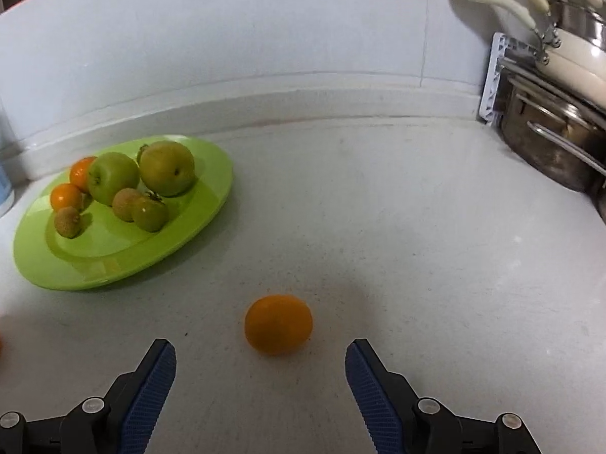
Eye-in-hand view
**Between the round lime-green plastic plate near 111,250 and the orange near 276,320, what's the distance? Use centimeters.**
15.1 centimeters

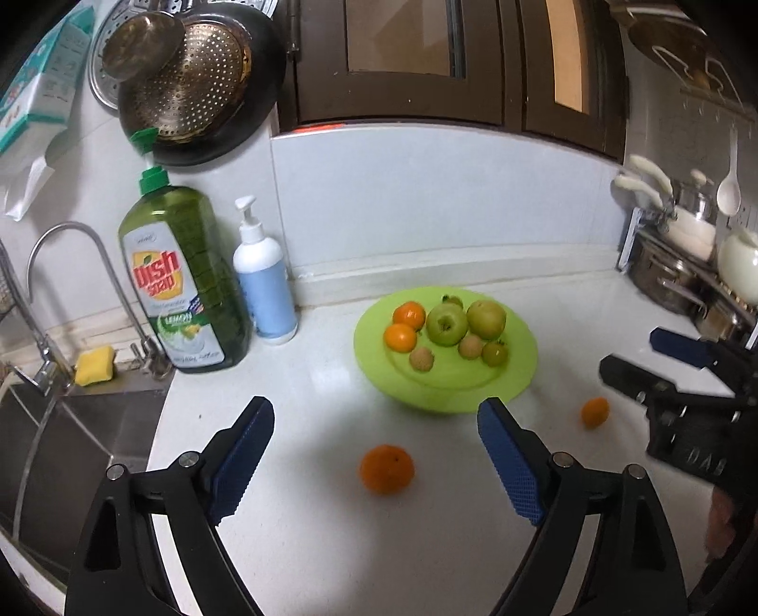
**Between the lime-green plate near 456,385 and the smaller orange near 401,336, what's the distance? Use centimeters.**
8.2 centimeters

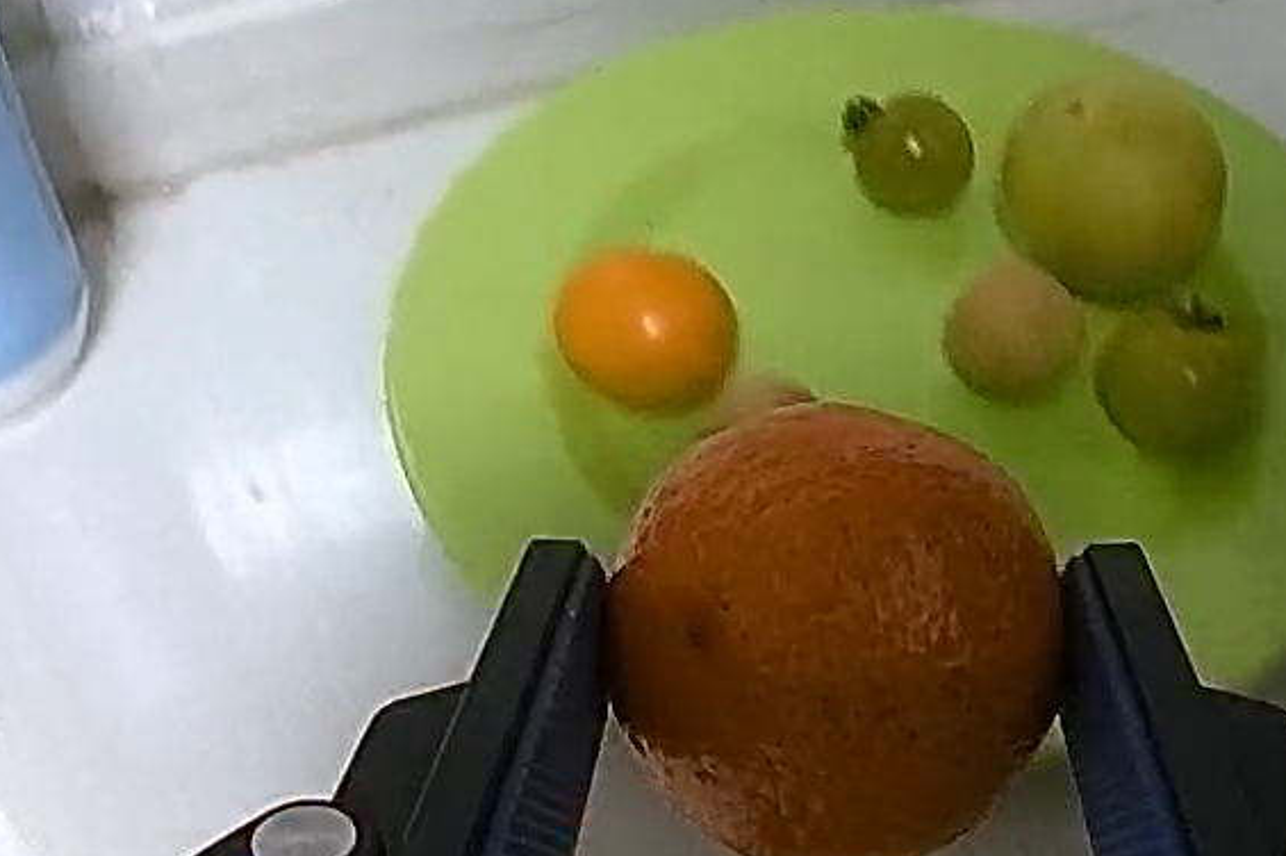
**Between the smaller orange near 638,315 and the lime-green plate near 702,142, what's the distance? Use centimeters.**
8.1 centimeters

